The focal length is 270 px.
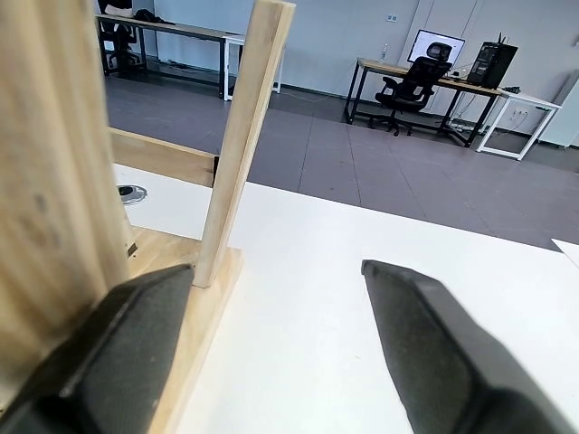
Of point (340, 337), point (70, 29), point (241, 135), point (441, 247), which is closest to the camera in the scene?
point (70, 29)

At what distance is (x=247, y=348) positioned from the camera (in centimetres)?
24.2

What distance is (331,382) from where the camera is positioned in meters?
0.227

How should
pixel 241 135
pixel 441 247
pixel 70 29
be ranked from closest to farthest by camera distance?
pixel 70 29
pixel 241 135
pixel 441 247

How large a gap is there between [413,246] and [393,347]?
1.181 feet

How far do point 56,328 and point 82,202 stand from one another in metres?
0.031

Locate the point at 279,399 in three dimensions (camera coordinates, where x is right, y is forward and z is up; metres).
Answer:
(-0.005, 0.213, -0.123)

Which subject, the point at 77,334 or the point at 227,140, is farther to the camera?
the point at 227,140

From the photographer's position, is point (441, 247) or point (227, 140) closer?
point (227, 140)

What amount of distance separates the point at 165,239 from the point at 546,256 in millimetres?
573

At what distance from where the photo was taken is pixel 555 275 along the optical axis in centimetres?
40.4

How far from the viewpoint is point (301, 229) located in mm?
391

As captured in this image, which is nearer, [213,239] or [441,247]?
[213,239]

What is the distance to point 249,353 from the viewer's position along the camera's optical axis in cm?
23.8

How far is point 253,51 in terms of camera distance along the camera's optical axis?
0.151 m

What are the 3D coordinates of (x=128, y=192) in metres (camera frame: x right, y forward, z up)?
(-0.226, 0.399, 0.070)

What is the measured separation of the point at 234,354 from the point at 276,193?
28.2 cm

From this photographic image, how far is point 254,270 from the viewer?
313mm

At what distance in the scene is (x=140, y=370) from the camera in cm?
6.6

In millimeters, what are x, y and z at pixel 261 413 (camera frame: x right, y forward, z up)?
(-17, 204, -129)

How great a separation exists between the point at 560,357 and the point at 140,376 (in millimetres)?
418

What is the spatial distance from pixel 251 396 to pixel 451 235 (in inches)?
15.56

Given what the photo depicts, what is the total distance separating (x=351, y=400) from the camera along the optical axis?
0.720 feet
